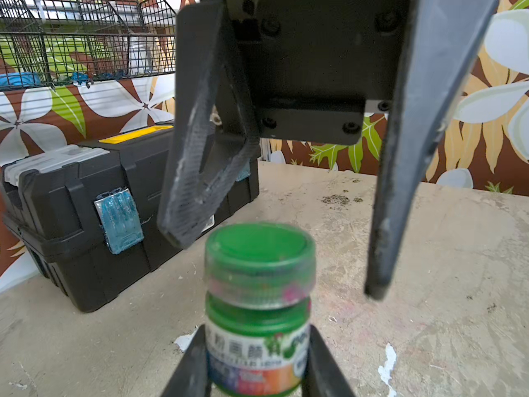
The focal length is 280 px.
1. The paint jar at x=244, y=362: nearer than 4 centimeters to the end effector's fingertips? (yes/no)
yes
